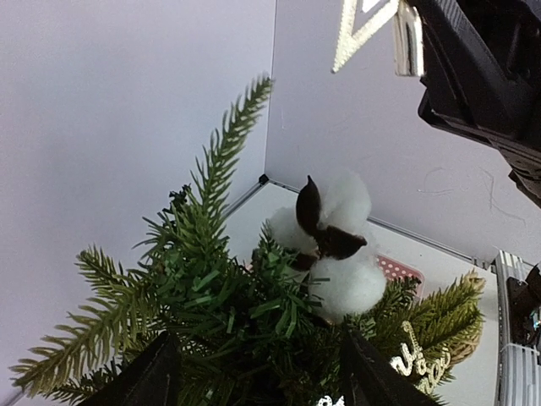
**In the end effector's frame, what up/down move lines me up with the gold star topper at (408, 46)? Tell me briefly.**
It's 9.9 centimetres up in the gripper's frame.

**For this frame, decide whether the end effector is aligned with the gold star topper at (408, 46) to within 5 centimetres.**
No

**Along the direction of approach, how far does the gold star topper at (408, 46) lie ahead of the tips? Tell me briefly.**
Around 2.7 centimetres to go.

